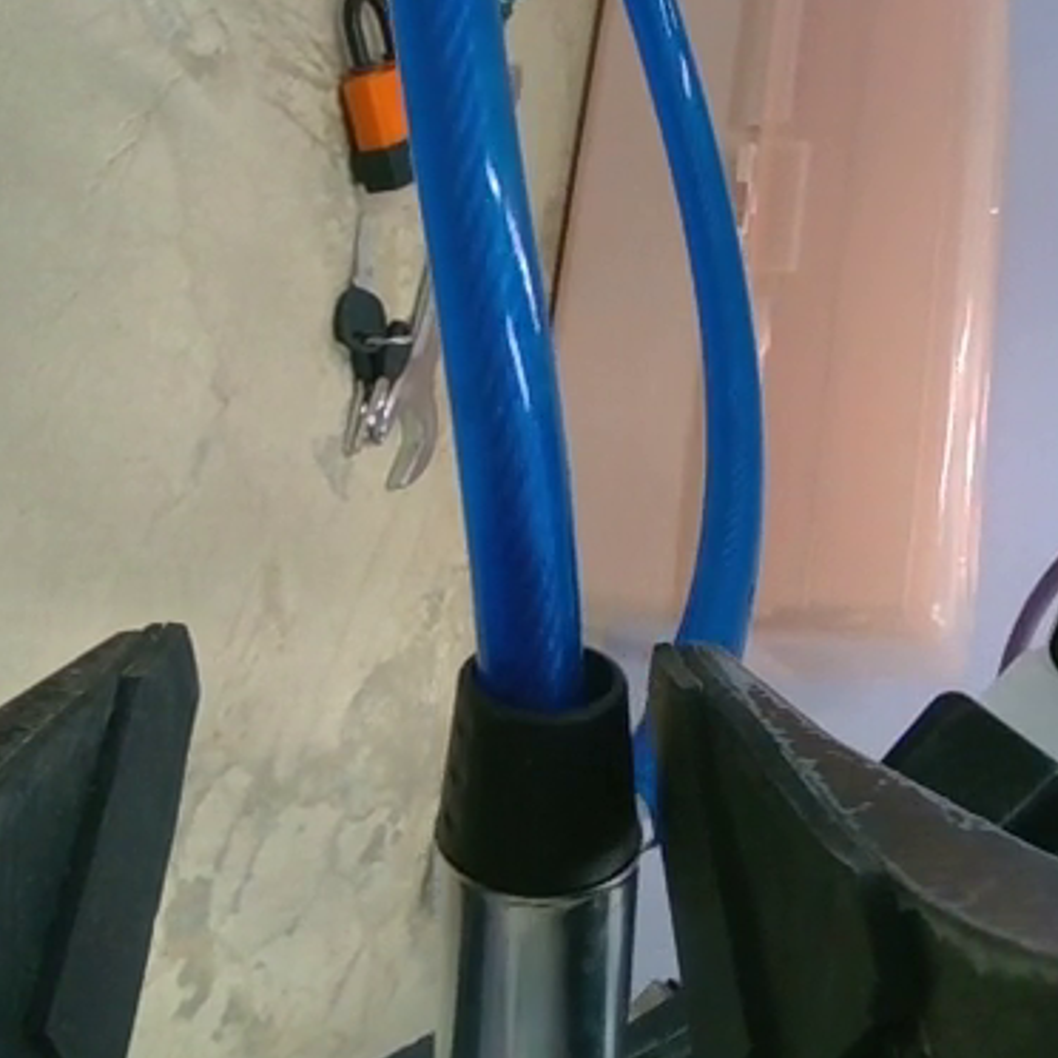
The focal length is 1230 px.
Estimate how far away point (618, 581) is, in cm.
59.5
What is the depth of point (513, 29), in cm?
58.9
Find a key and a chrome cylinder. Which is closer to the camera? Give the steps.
Key: at (359, 317), depth ≈ 46.3 cm
Chrome cylinder: at (536, 1008), depth ≈ 13.6 cm
Compare the depths: 13.6 < 46.3
Closer: chrome cylinder
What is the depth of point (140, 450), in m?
0.363
